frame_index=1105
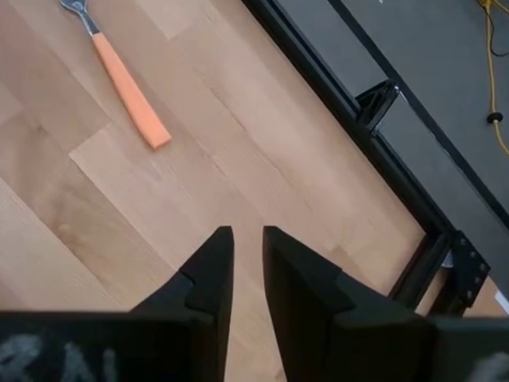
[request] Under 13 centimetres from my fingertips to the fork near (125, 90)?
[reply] No
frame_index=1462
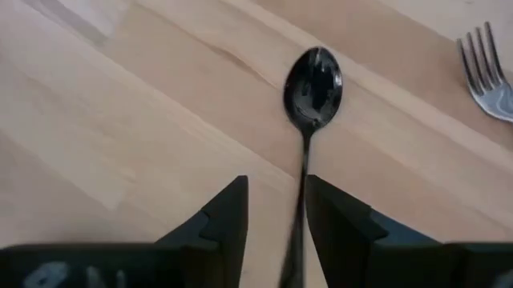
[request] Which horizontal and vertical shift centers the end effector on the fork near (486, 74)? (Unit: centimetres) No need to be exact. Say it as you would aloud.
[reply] Right by thirteen centimetres, then up by four centimetres
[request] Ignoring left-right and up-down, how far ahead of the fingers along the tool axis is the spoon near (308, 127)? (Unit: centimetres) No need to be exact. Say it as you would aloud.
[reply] Six centimetres
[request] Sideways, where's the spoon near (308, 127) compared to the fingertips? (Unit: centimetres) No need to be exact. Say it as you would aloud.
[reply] Right by two centimetres
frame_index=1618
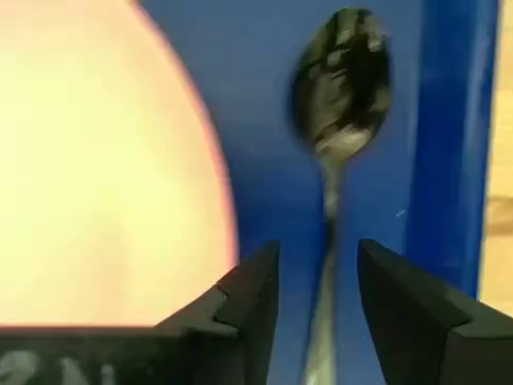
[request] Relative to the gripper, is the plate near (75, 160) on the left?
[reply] Yes
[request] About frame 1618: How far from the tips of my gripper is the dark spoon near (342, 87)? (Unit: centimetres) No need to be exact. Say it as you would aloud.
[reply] Six centimetres
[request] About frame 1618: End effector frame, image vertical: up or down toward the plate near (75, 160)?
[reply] Up
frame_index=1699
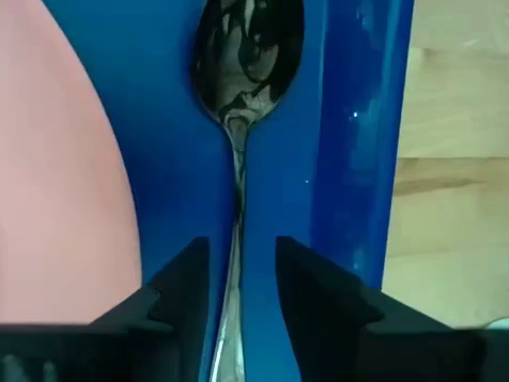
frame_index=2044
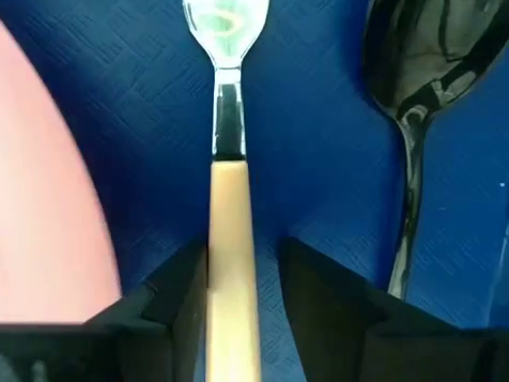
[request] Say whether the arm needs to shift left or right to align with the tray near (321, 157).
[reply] Right
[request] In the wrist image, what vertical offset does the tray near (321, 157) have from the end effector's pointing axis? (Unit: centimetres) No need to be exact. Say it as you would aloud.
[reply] Up by three centimetres
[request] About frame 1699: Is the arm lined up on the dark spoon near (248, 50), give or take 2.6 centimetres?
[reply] No
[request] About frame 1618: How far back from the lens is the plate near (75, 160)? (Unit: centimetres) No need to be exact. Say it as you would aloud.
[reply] Thirteen centimetres
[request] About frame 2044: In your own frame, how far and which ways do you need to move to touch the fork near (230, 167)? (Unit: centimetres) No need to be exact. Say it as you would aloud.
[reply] Left by one centimetre, then up by three centimetres, then back by one centimetre
